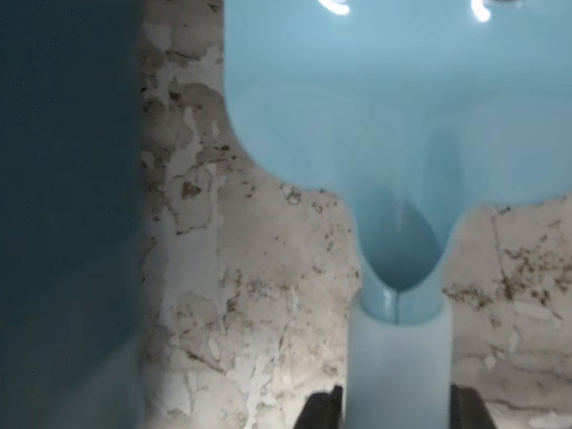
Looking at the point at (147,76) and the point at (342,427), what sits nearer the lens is the point at (342,427).
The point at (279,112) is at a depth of 81 millimetres.
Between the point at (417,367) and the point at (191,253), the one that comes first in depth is the point at (417,367).
